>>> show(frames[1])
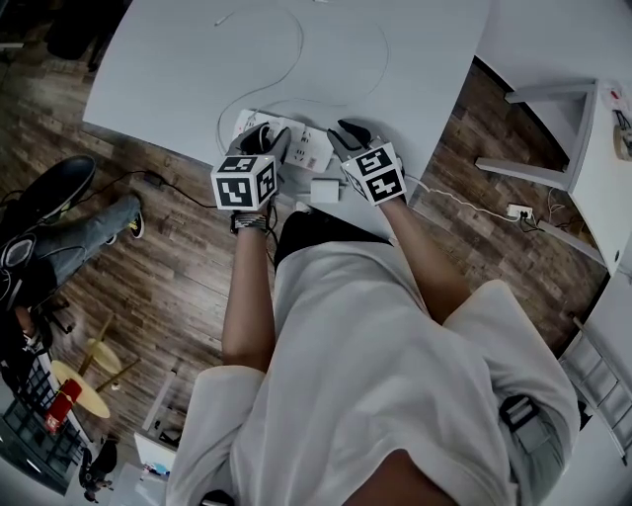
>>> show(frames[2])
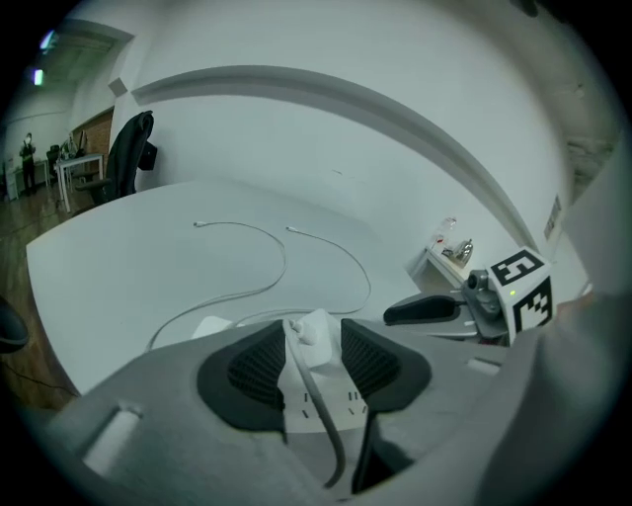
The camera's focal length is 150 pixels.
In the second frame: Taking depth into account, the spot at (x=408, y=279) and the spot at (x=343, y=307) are 31cm apart.
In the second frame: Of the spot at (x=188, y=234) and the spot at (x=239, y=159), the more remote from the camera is the spot at (x=239, y=159).
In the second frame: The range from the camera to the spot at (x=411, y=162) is 80cm.
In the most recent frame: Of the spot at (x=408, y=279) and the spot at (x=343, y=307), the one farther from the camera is the spot at (x=408, y=279).
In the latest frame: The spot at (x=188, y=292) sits 17cm from the camera.
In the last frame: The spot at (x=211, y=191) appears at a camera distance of 55cm.
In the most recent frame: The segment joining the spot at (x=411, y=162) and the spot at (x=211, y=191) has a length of 117cm.
